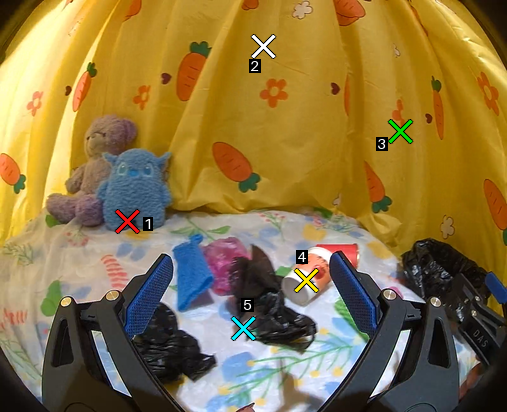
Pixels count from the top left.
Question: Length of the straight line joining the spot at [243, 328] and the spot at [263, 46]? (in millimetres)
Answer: Approximately 636 millimetres.

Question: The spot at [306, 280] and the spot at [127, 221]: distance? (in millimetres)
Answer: Approximately 416 millimetres.

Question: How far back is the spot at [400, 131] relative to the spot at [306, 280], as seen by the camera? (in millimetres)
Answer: Approximately 114 millimetres.

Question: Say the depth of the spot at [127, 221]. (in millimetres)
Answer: Approximately 402 millimetres.

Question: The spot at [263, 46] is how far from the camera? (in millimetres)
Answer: Approximately 414 millimetres.

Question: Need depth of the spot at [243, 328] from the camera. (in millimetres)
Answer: Approximately 213 millimetres.

